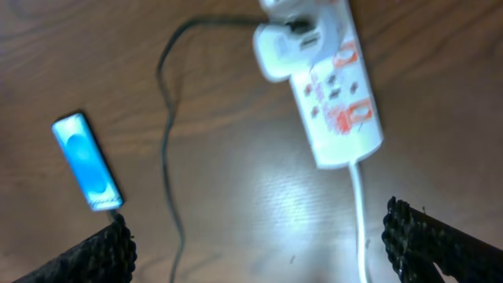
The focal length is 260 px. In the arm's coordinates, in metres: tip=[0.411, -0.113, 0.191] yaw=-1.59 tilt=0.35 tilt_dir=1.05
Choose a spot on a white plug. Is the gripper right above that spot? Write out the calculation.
White plug: pixel (288, 50)
Where the gripper would land: (303, 131)
Offset right in the image: about -0.011 m
Offset up in the image: about 0.074 m
Image right, in the arm's axes = (cos(yaw), sin(yaw)) = (cos(-1.59), sin(-1.59)) = (-0.019, -1.000)
Image up, in the arm's axes = (-sin(yaw), cos(yaw)) = (1.000, -0.019)
Move = offset right * image right + offset up * image up = -0.011 * (-0.019, -1.000) + 0.074 * (1.000, -0.019) = (0.074, 0.010) m
Goal = tip + move = (0.411, -0.113) + (0.074, 0.010) = (0.485, -0.103) m
Length of the move = sqrt(0.074^2 + 0.010^2) = 0.075 m
Lined up (within 0.02 m)? 0.075 >= 0.02, so no
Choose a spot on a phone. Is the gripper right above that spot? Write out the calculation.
Phone: pixel (72, 132)
Where the gripper would land: (303, 131)
Offset right in the image: about -0.350 m
Offset up in the image: about -0.033 m
Image right, in the arm's axes = (cos(yaw), sin(yaw)) = (cos(-1.59), sin(-1.59)) = (-0.019, -1.000)
Image up, in the arm's axes = (-sin(yaw), cos(yaw)) = (1.000, -0.019)
Move = offset right * image right + offset up * image up = -0.350 * (-0.019, -1.000) + (-0.033) * (1.000, -0.019) = (-0.026, 0.351) m
Goal = tip + move = (0.411, -0.113) + (-0.026, 0.351) = (0.385, 0.238) m
Length of the move = sqrt((-0.026)^2 + 0.351^2) = 0.352 m
Lined up (within 0.02 m)? 0.352 >= 0.02, so no
